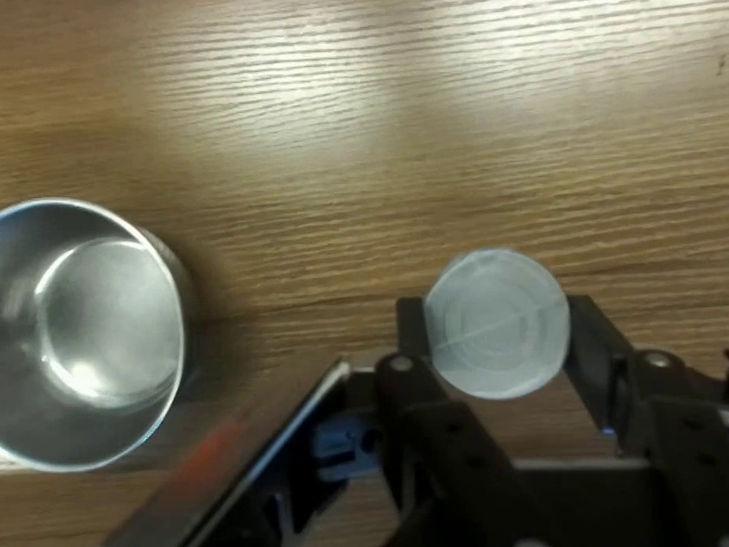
[INFO] closest to lens, the spot at (214,451) or the pot at (106,320): the spot at (214,451)
[INFO] foreground pick, the spot at (320,144) vs the spot at (349,409): the spot at (349,409)
[INFO] the spot at (700,409) vs the spot at (147,228) nearer: the spot at (700,409)
